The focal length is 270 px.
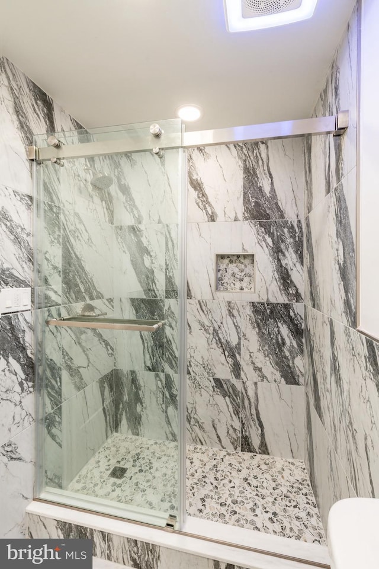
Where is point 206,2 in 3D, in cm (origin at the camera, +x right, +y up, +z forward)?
(6, 103, 98)

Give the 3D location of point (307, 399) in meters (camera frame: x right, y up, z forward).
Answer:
(0.79, -0.77, 1.80)

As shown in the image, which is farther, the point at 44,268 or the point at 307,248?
the point at 307,248

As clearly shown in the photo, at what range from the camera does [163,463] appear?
1.25 meters

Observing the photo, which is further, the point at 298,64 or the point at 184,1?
the point at 298,64

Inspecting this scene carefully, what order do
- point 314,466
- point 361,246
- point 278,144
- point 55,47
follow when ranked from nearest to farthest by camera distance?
1. point 361,246
2. point 55,47
3. point 314,466
4. point 278,144

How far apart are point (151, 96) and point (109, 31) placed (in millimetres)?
419

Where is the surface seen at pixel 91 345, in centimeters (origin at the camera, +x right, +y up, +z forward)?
(-51, -31, 138)

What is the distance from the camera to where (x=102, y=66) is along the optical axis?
4.18 ft

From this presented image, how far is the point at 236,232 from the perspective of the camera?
77.3 inches

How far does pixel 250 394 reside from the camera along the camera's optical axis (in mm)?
1963

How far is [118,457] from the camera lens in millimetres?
1321

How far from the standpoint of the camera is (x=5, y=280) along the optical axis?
1.21 metres

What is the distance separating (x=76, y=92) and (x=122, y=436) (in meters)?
1.83

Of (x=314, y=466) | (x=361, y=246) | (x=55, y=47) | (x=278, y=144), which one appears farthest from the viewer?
(x=278, y=144)

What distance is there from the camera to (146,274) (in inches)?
49.3

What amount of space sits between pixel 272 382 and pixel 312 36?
1921mm

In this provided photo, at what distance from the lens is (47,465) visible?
54.9 inches

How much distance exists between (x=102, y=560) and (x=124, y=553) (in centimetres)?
12

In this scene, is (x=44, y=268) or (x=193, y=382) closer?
(x=44, y=268)

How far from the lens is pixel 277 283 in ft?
6.26

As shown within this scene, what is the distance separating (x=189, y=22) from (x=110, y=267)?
106 cm

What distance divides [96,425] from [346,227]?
1527 millimetres
